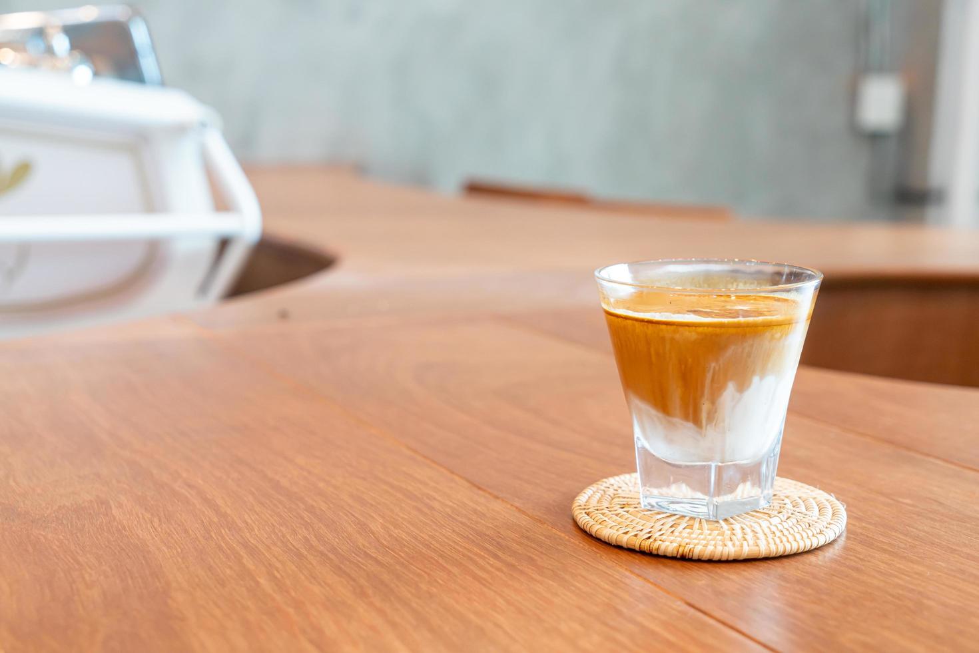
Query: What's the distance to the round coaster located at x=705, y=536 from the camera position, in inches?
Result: 21.9 inches
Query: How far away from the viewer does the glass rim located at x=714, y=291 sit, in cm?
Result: 55.7 centimeters
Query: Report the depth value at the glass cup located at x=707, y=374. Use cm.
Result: 55.6 centimeters
